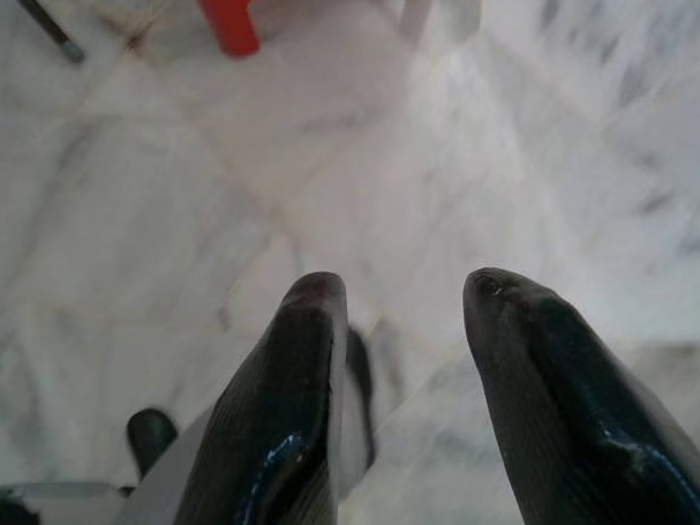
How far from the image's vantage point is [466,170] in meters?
0.662

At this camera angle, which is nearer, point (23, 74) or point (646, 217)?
point (646, 217)

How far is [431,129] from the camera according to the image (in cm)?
67.2

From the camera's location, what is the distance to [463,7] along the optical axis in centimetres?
68.2

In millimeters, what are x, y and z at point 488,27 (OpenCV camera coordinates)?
(202, -343, 675)

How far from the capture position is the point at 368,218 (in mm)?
669

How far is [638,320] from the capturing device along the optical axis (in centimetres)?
62.1

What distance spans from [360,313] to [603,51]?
505mm

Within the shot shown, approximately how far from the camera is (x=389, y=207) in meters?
0.668

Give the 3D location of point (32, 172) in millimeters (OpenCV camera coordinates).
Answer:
(-552, -156, 806)

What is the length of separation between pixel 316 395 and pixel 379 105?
0.672 m

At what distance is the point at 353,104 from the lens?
68.9cm

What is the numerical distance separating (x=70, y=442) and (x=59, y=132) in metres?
0.511

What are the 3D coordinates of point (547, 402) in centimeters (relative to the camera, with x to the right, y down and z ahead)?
(2.6, 1.8, 6.2)

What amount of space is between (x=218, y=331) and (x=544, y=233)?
48.2cm

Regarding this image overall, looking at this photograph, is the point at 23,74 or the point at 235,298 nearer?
the point at 235,298

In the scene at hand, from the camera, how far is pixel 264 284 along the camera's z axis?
676 millimetres

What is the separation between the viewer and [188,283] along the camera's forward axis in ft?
2.271

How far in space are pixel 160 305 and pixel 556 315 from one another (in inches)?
27.63

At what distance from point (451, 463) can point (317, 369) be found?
62.6cm

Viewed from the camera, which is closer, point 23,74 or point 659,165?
point 659,165
